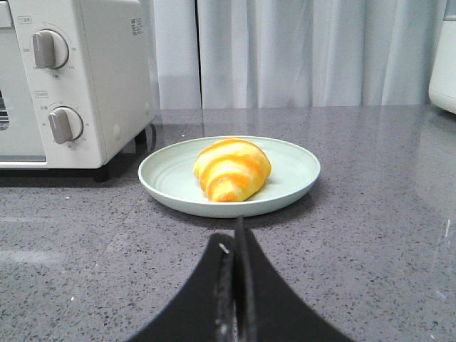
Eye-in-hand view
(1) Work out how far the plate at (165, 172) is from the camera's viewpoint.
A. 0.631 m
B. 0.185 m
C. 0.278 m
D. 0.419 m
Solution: D
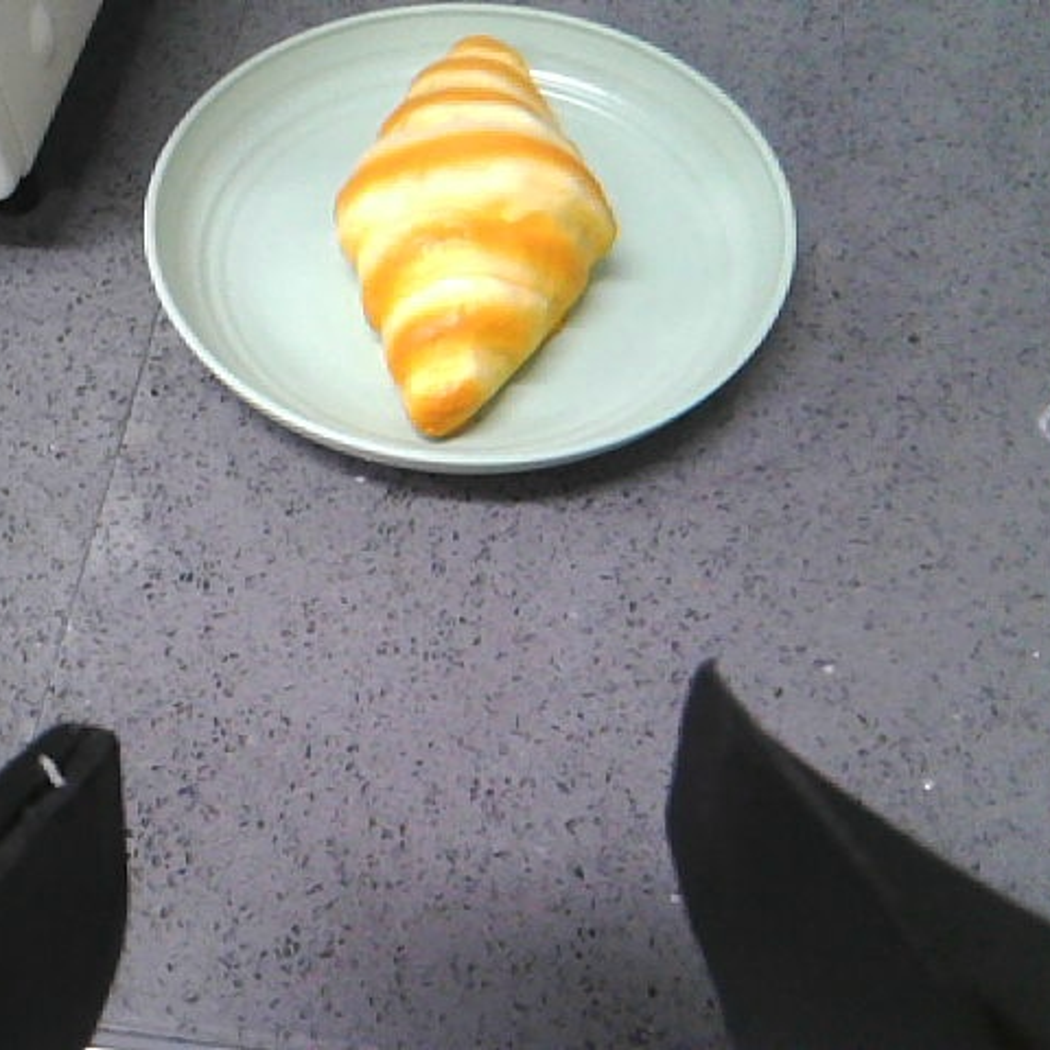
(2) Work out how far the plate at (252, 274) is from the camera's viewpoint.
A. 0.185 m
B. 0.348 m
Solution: B
